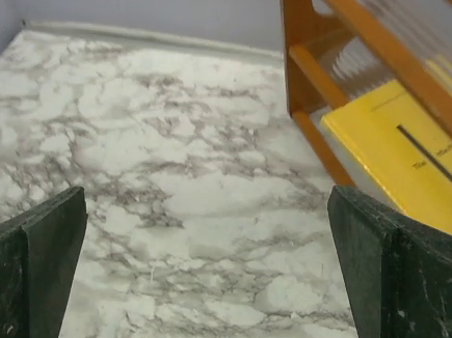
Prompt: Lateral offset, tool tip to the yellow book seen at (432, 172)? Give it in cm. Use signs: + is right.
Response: 20

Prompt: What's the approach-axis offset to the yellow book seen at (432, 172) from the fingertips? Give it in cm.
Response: 14

